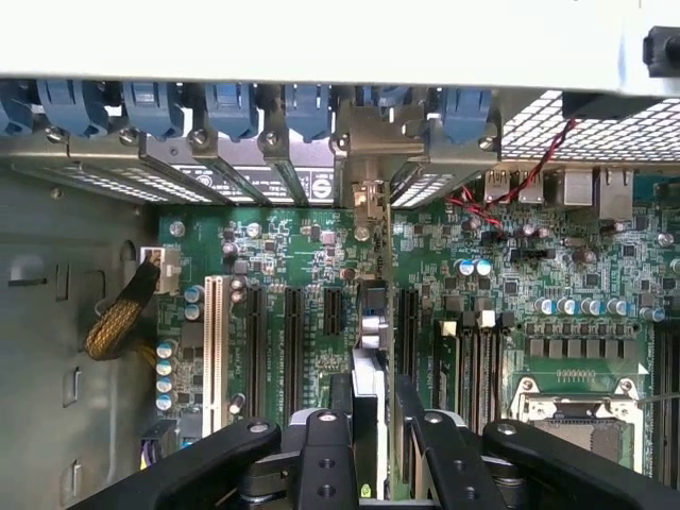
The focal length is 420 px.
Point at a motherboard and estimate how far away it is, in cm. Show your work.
Location: (525, 319)
Opposite edges: (158, 330), (653, 336)
Apparent size = sqrt((653 - 158)^2 + (336 - 330)^2) = 495 px
True size ≈ 27.4 cm
Distance = focal length * true size / apparent size = 420 * 27.4 / 495 = 23.2 cm
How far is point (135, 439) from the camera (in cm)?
21.5
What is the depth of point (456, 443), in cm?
9.3
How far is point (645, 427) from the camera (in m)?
0.23
